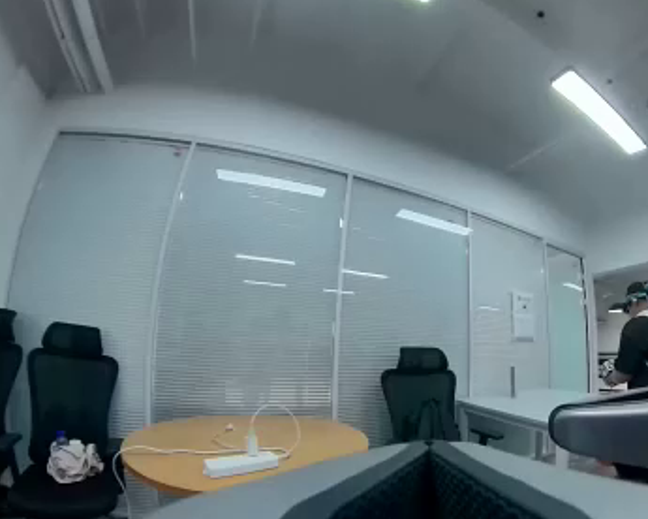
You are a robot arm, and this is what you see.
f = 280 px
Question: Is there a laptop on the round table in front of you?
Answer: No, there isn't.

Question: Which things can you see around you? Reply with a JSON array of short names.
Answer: ["round wooden table", "white power strip", "white cable", "black office chairs", "crumpled white item on a chair", "glass partition with blinds", "white table", "ceiling light", "person in dark clothing"]

Question: Please tell me the depth of the power strip at (x=245, y=467) as seen from the camera. Use a full sentence.
Answer: The distance between the lens and the power strip at (x=245, y=467) is 0.74 metres.

Question: Depth-wise, which is further back, pixel (x=211, y=138) or pixel (x=378, y=141)? Use a full sentence.
Answer: Of pixel (x=211, y=138) and pixel (x=378, y=141), the camera is farther from pixel (x=378, y=141).

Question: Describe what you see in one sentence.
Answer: An office space with a round wooden table holding a white power strip, black office chairs against a glass partition with blinds, and a person in dark clothing partly visible at the right.

